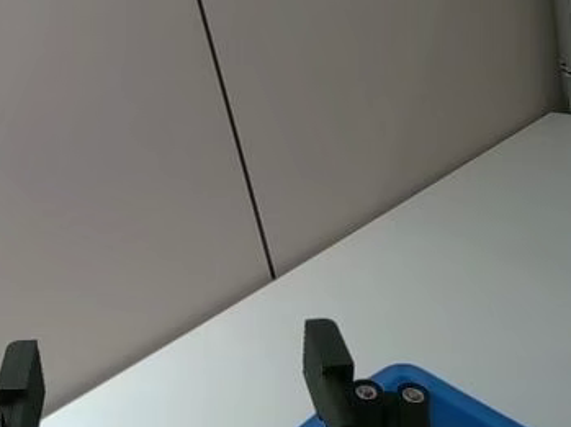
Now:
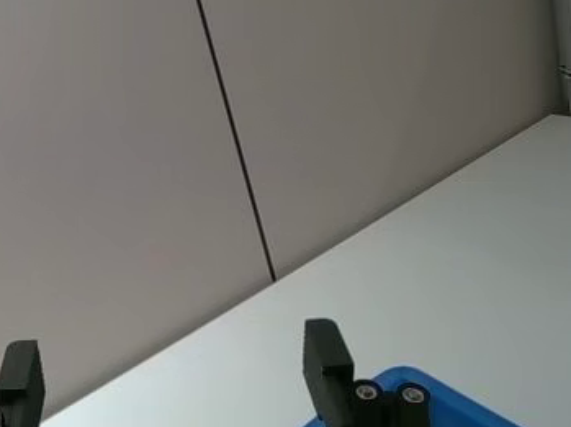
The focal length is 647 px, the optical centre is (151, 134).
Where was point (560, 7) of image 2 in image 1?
[560, 5]
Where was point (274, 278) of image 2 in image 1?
[273, 276]
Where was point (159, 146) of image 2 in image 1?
[158, 144]
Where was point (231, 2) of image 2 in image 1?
[231, 0]
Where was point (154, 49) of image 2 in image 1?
[153, 47]
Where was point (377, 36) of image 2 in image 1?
[377, 34]
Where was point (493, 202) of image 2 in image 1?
[493, 200]
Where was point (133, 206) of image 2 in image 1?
[132, 204]
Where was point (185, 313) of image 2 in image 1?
[184, 311]
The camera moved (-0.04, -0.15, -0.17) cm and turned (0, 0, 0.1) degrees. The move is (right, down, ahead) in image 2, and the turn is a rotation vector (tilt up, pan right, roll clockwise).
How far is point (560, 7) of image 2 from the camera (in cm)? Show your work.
In image 1: (560, 5)
Lens distortion: small
Corrected for the turn = (560, 5) rotated by (0, 0, -0.1) degrees = (560, 4)
Parallax in y = 4 − 7 = -3 px, too small to triangulate
Depth by eye ≈ 69.7 cm
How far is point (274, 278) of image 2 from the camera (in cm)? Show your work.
In image 1: (273, 276)
Lens distortion: small
Corrected for the turn = (273, 276) rotated by (0, 0, -0.1) degrees = (273, 276)
Parallax in y = 276 − 278 = -2 px, too small to triangulate
Depth by eye ≈ 60.9 cm
